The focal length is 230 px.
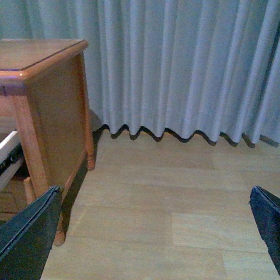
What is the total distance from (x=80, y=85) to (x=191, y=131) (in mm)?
584

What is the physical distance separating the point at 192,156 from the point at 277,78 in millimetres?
483

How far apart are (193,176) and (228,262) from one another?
1.218 feet

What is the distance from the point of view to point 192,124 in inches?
43.01

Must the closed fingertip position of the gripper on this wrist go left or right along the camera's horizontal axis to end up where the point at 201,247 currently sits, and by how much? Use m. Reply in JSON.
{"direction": "right", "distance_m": 0.170}

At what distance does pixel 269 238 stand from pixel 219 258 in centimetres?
64.7

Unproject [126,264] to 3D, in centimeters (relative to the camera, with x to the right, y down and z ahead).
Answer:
(-3.7, 33.6, 61.9)

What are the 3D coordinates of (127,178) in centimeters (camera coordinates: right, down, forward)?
(-5.3, 15.4, 93.5)

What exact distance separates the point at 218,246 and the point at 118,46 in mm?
791

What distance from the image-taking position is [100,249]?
653 mm

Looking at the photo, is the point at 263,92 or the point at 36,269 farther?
the point at 263,92

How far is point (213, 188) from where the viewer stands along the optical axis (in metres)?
0.889

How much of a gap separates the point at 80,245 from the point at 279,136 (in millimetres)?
986

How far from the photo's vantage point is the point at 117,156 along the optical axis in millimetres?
1068

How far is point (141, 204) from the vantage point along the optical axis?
2.667 ft

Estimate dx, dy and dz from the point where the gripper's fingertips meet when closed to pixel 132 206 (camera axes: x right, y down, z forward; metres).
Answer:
(-0.033, 0.206, 0.703)

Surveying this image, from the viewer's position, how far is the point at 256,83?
0.941 m

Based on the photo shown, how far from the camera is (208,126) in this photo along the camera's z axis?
1102 mm

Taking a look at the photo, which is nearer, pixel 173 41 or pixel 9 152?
pixel 9 152

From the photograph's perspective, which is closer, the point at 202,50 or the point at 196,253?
the point at 196,253

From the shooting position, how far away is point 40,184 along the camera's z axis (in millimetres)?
517

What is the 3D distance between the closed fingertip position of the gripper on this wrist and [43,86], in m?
0.457

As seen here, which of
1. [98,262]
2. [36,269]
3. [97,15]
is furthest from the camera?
[97,15]

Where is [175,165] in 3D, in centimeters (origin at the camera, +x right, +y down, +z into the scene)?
(15.3, 11.1, 101.6)

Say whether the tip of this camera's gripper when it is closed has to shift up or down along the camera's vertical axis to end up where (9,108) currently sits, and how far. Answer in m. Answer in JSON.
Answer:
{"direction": "up", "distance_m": 0.084}

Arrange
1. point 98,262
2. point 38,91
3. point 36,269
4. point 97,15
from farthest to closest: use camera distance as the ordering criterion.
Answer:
1. point 97,15
2. point 98,262
3. point 38,91
4. point 36,269

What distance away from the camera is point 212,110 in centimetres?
105.3
